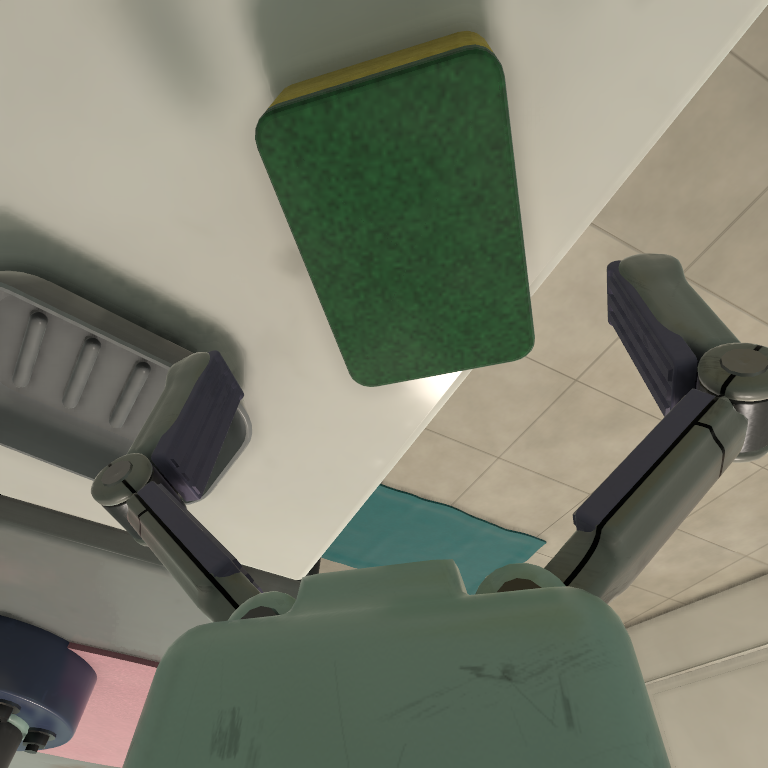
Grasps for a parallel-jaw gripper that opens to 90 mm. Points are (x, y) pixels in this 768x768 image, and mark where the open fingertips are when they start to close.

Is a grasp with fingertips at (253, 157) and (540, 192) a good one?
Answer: Yes

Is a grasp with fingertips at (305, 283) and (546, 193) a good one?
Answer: Yes

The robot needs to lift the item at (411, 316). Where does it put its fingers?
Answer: [[288, 250], [548, 187]]

